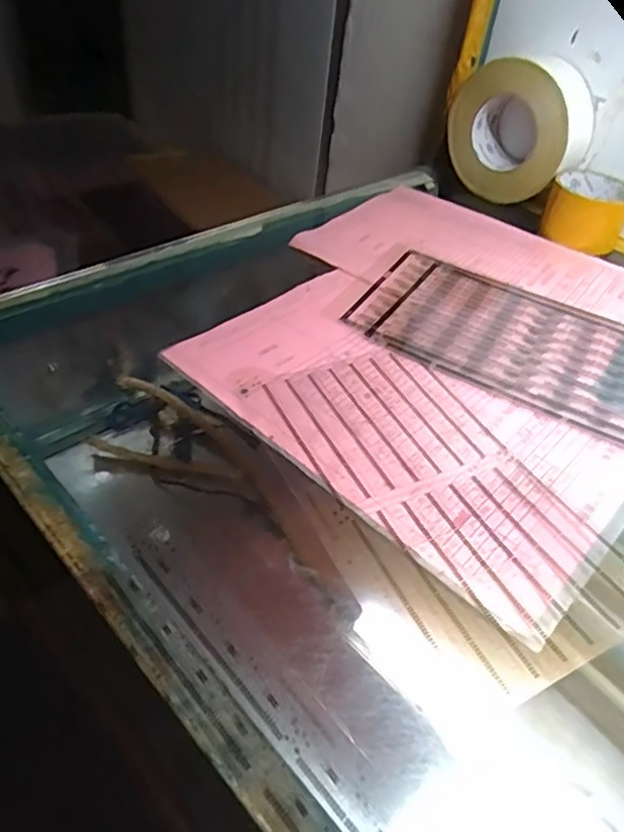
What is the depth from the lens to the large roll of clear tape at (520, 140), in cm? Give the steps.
Opposite edges: (517, 56), (517, 203)
Actual size parallel to the image plane ≈ 15.9 cm
Apparent size = 203 - 56 = 147 px
Focal length ≈ 610 px
Distance from the camera = focal length × actual size / apparent size = 610 × 15.9 / 147 = 66.0 cm
